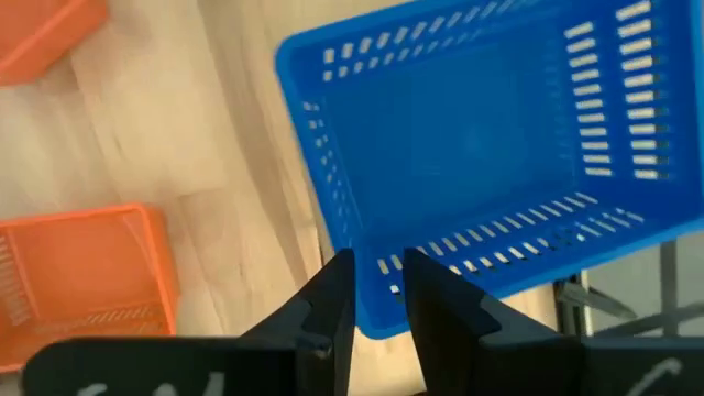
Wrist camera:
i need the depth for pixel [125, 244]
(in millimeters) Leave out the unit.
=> 317
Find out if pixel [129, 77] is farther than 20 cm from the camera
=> yes
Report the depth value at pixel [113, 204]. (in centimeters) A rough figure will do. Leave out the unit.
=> 31
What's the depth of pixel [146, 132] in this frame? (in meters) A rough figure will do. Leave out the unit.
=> 0.30
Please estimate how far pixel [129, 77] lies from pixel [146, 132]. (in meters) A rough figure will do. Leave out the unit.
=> 0.05
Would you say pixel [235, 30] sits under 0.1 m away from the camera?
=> no
